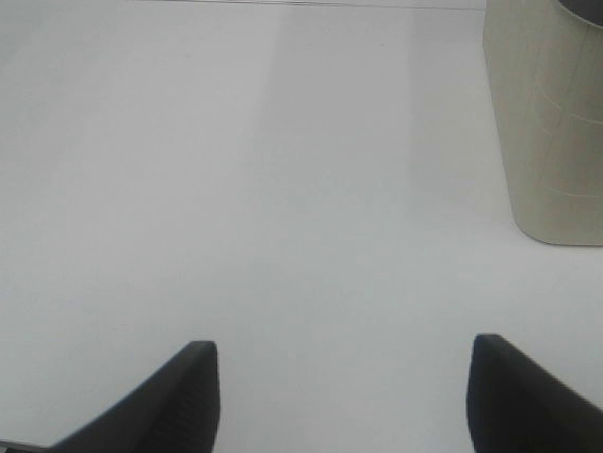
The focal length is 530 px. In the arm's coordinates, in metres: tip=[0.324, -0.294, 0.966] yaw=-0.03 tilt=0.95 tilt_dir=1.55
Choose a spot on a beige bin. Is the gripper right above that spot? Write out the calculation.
Beige bin: at (584, 140)
Where the gripper would land: below the image
Offset right in the image ≈ 0.153 m
Offset up in the image ≈ 0.193 m
Image right, in the arm's axes = (cos(yaw), sin(yaw)) = (cos(-0.03), sin(-0.03)) = (1.000, -0.030)
Image up, in the arm's axes = (-sin(yaw), cos(yaw)) = (0.030, 1.000)
Move = offset right × image right + offset up × image up = 0.153 × (1.000, -0.030) + 0.193 × (0.030, 1.000) = (0.159, 0.188) m
Goal = tip + move = (0.324, -0.294) + (0.159, 0.188) = (0.483, -0.106) m
Distance to move = √(0.159² + 0.188²) = 0.246 m
Lined up (within 0.02 m)? 0.246 ≥ 0.02, so no
